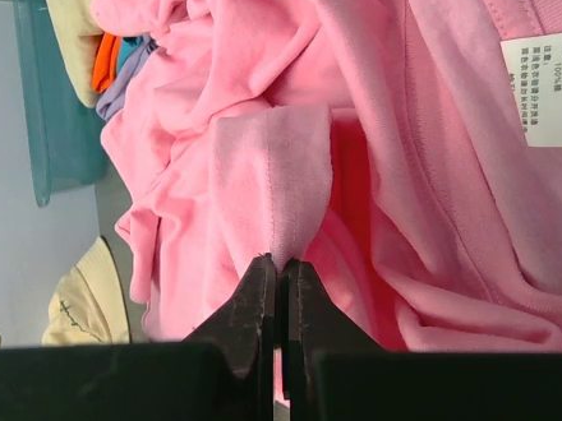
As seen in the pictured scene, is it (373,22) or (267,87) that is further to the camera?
(267,87)

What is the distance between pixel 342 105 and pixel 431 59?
0.167 ft

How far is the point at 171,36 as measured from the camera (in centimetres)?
35.0

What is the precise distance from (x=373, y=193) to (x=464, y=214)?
0.103 feet

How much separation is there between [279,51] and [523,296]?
0.512 ft

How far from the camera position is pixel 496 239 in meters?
0.16

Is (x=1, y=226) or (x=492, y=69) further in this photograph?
(x=1, y=226)

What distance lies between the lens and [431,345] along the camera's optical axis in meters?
0.16

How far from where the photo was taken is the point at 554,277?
14.0 cm

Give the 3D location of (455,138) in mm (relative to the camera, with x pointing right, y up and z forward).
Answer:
(59, 24, 168)

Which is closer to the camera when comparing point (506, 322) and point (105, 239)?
point (506, 322)

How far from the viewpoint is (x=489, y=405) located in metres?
0.03

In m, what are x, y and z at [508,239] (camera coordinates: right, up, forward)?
(0.071, -0.009, 0.153)

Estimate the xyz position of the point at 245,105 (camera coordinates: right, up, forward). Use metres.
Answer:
(-0.018, 0.053, 0.252)

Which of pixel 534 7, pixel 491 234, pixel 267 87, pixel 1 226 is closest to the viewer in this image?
pixel 534 7

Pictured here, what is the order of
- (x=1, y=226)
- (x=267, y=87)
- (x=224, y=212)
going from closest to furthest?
(x=224, y=212), (x=267, y=87), (x=1, y=226)

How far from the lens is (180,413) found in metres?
0.03

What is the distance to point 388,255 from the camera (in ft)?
0.58

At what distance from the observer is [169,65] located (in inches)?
14.94

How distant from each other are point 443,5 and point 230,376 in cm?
14.2

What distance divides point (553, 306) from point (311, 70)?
0.14m

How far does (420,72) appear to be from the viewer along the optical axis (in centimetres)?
17.5
